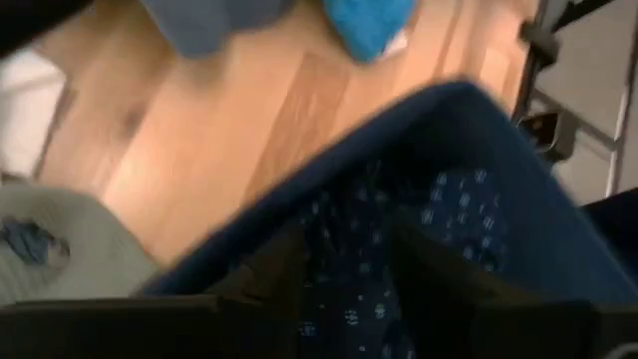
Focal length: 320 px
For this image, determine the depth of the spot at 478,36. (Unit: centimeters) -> 35.4 cm
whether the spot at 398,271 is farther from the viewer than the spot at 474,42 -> No
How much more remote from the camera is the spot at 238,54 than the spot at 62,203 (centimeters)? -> 6.1 cm
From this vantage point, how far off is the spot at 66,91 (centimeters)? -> 22.0 cm
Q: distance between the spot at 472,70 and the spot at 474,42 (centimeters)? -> 3.4 cm
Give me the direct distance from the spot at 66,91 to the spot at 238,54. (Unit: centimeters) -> 12.4 cm
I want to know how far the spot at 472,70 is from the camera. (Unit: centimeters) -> 34.5 cm
